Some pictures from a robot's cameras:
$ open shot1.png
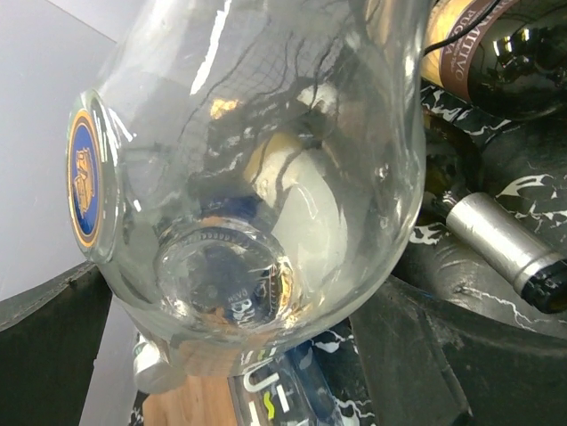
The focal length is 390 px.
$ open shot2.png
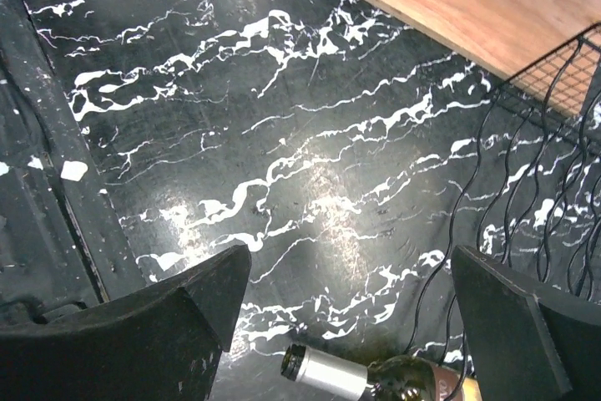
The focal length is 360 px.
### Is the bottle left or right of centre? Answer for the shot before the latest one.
right

